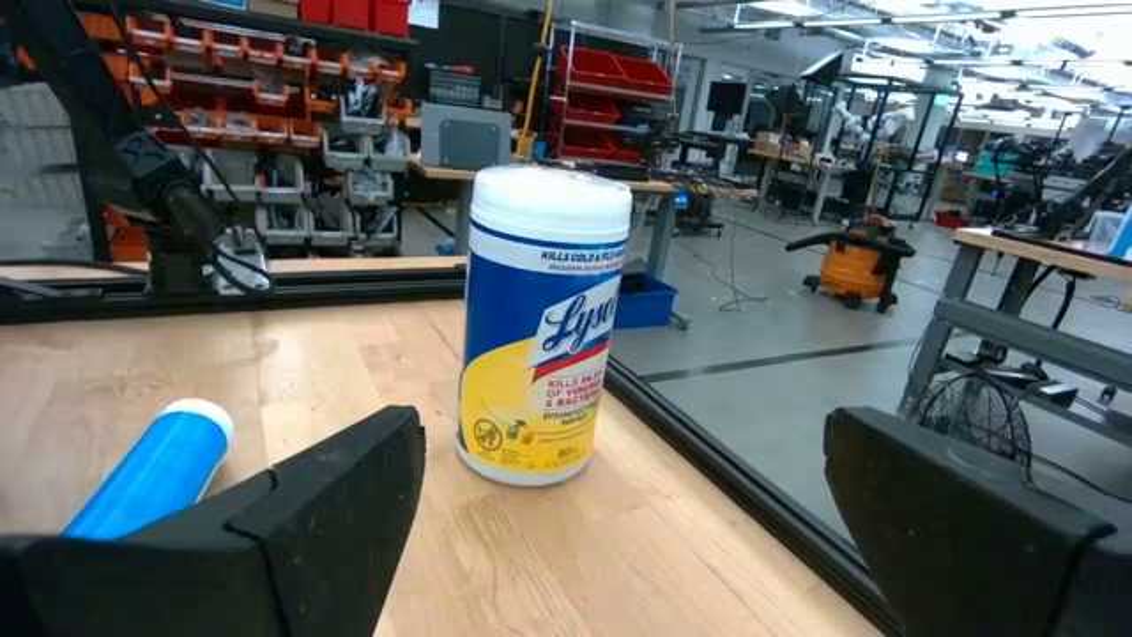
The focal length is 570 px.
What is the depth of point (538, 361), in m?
0.37
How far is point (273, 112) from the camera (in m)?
1.97
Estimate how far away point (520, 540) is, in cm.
35.7
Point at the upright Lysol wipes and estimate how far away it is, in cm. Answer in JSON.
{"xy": [543, 328], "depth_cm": 35.7}
